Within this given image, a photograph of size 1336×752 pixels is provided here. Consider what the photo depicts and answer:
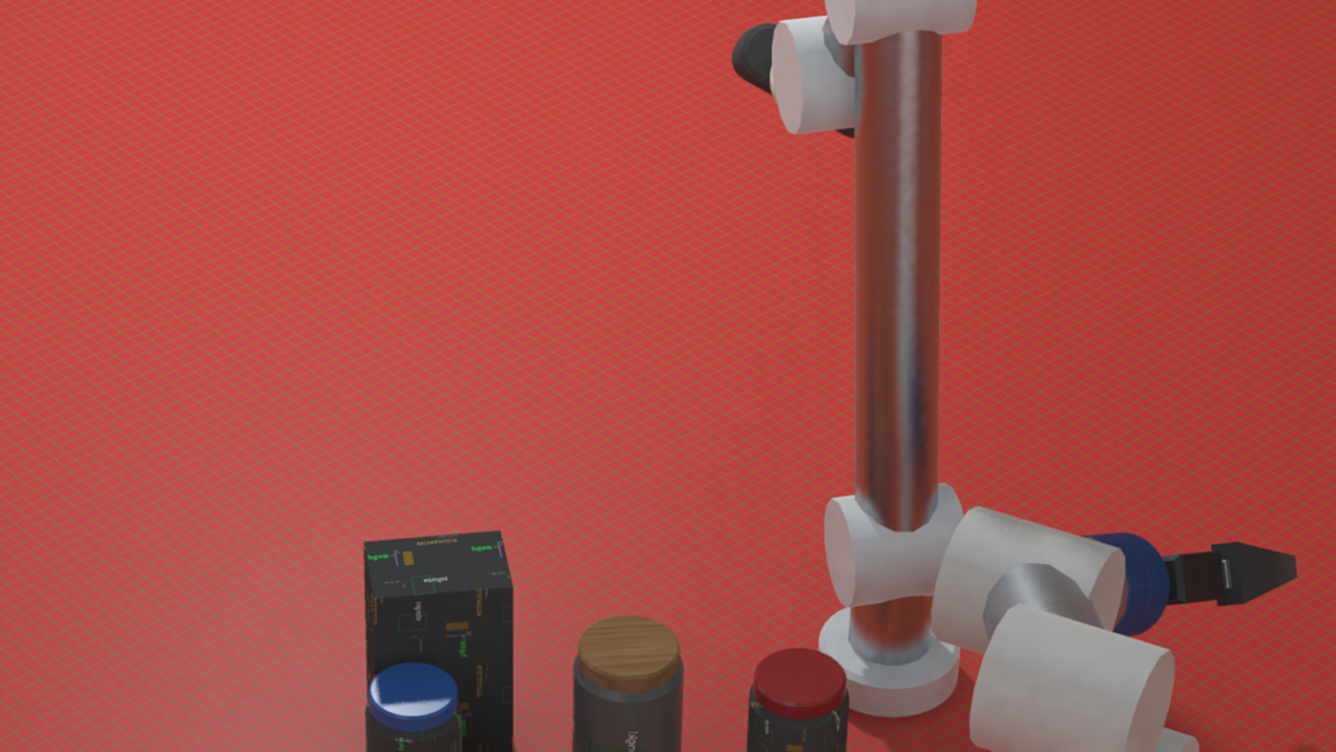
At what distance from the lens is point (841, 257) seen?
11.932ft

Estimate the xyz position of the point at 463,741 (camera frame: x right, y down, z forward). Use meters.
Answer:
(-0.149, 0.267, 3.066)

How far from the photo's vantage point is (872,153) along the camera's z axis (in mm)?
2938

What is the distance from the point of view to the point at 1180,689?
3.167 meters

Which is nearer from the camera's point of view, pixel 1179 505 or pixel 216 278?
pixel 1179 505

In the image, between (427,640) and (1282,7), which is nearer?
(427,640)

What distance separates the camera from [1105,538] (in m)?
2.916

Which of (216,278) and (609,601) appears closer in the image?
(609,601)

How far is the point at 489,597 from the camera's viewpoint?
117.81 inches

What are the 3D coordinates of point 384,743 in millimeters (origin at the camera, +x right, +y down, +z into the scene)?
(-201, 260, 2971)

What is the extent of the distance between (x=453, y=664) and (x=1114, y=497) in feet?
2.047

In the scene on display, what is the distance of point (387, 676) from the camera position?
298.9 centimetres

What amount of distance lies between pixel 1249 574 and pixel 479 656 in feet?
1.820

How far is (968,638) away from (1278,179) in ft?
3.396

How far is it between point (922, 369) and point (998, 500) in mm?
371

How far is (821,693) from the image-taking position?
296.8 cm

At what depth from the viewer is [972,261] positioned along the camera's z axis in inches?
143.13
